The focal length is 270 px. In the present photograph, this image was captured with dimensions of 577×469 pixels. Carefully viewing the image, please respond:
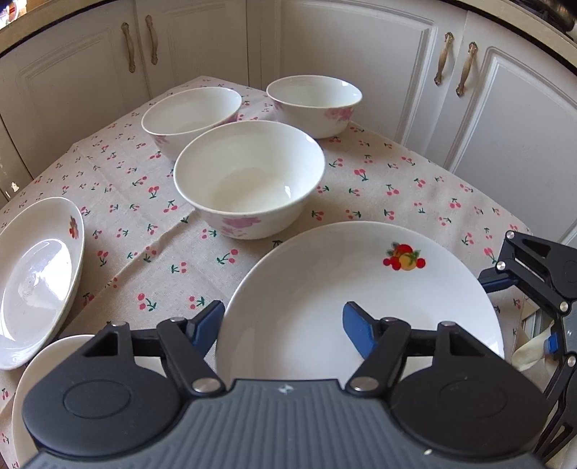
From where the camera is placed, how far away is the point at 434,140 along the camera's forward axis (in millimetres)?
584

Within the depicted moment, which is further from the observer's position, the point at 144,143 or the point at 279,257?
the point at 144,143

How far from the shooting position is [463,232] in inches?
8.70

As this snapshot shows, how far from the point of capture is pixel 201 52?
615mm

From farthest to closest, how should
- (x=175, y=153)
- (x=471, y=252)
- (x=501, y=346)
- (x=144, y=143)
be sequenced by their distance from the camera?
1. (x=144, y=143)
2. (x=175, y=153)
3. (x=471, y=252)
4. (x=501, y=346)

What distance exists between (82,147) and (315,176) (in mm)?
356

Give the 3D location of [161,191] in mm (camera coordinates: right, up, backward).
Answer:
(-125, 52, -248)

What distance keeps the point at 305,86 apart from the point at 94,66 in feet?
1.690

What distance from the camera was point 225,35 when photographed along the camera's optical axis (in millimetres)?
632

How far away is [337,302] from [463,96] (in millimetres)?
600

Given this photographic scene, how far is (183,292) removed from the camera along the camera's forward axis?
184 mm

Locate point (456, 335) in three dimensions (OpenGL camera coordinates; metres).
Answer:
(0.062, -0.034, -0.080)

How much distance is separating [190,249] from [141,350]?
129 mm

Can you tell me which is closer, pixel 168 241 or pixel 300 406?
pixel 300 406

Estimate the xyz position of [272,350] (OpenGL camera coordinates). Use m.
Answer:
(-0.008, -0.063, -0.148)

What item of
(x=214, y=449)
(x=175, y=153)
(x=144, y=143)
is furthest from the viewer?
(x=144, y=143)

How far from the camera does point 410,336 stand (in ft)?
0.285

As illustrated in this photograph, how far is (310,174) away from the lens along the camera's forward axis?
0.201 m

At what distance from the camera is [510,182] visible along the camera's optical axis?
19.24 inches

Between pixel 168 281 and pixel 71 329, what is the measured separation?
3.77 inches

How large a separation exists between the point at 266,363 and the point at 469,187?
0.292 meters

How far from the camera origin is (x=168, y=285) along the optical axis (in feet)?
0.615

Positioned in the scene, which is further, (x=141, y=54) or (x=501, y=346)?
(x=141, y=54)
